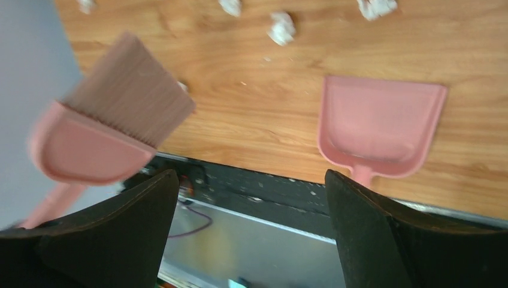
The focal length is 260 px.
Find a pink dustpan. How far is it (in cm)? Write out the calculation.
Location: (380, 113)
Endpoints: (377, 174), (385, 80)
Size in the image = sqrt((385 - 377)^2 + (174 - 80)^2) = 94 px
Real size: about 12.7 cm
Depth = focal length * real size / size in the image = 260 * 12.7 / 94 = 35.1 cm
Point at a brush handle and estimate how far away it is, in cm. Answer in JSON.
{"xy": [62, 196], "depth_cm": 19.7}
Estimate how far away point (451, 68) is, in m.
0.292
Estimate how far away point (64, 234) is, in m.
0.060
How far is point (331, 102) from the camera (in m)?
0.375
